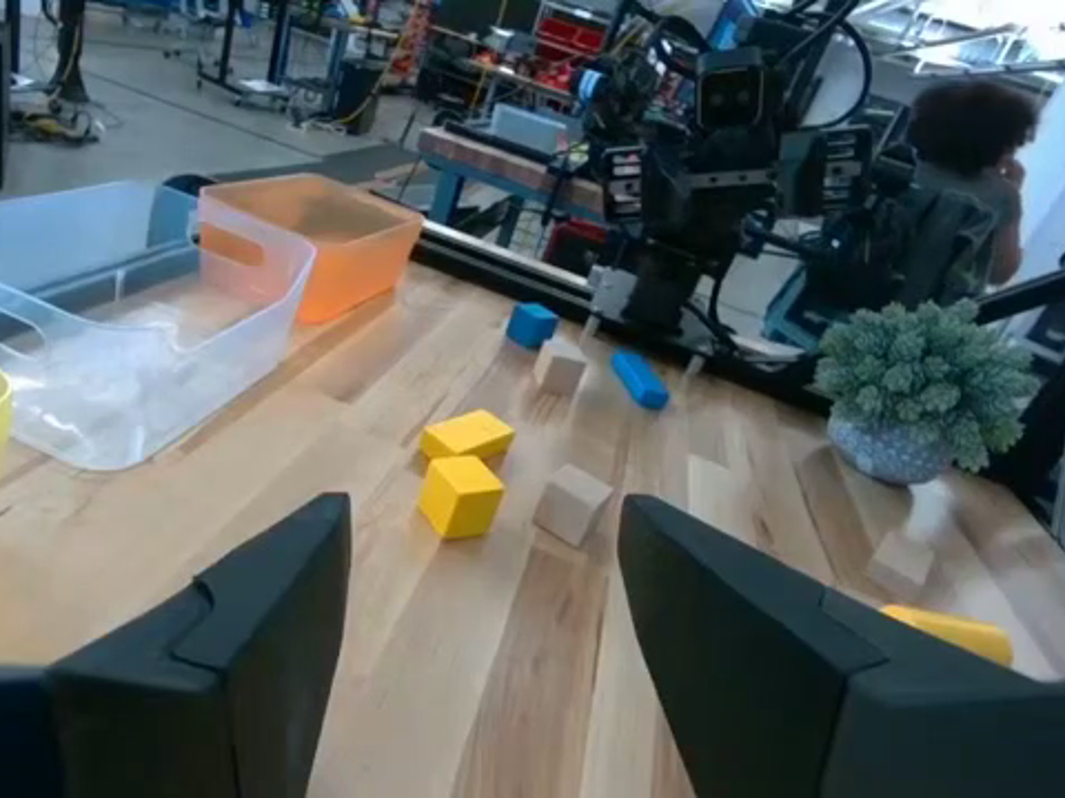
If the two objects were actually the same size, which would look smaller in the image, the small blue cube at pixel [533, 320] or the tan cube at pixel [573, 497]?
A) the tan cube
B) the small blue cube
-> B) the small blue cube
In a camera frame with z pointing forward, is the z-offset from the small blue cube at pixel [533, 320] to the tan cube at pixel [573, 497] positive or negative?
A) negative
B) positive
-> A) negative
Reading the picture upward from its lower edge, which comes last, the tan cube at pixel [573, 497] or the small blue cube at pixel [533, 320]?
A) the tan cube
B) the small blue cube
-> B) the small blue cube
